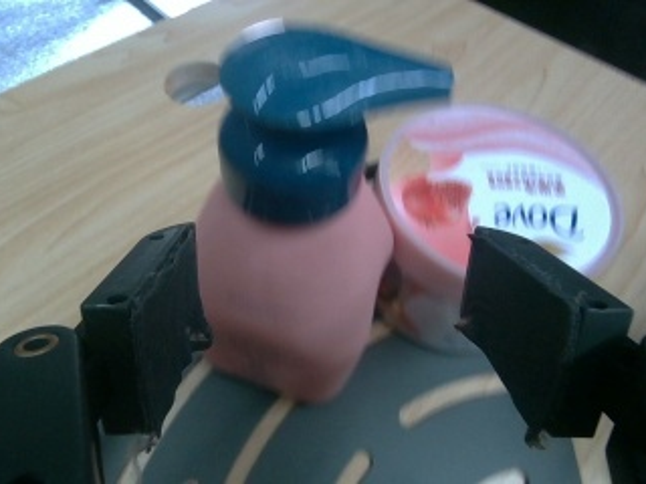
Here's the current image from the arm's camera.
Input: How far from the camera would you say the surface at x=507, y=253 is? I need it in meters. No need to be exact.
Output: Its depth is about 0.09 m.
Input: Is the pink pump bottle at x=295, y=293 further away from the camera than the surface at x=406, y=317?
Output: no
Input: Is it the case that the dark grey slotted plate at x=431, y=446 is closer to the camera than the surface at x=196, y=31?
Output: yes
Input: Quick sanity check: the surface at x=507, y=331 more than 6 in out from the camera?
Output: no
